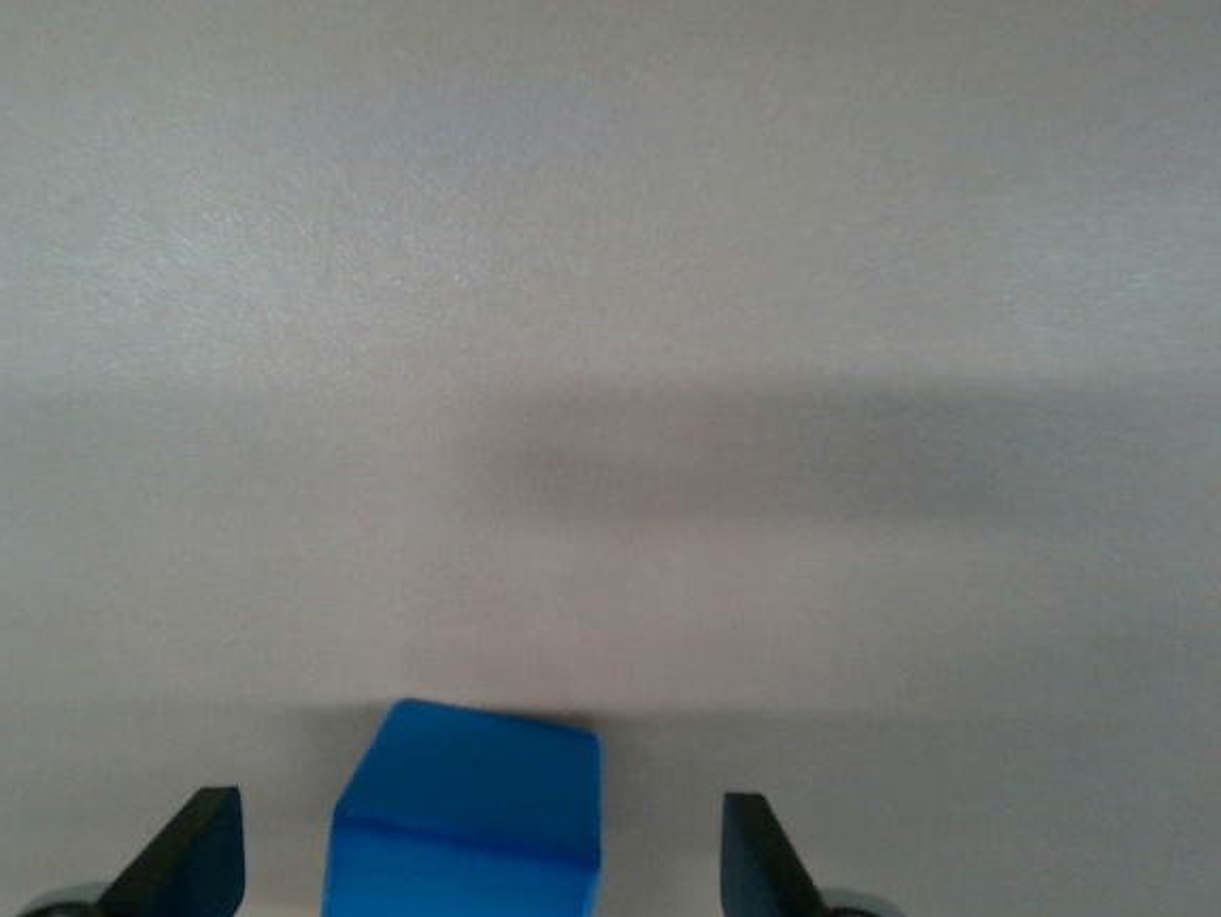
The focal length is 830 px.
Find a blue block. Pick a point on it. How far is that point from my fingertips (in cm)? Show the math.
Where the fingertips would meet: at (491, 813), depth ≈ 16.4 cm
Blue block: at (466, 820), depth ≈ 14.9 cm
Forward = object depth − fingertip depth = 14.9 − 16.4 = -1.5 cm
Right of the fingertips ≈ -0.3 cm
Down from the fingertips ≈ -0.4 cm
Straight-line distance = √(forward² + right² + down²) = √((-1.5)² + (-0.3)² + (-0.4)²) = 1.6 cm
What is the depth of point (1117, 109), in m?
0.16
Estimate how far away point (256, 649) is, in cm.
19.2
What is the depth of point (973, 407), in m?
0.17
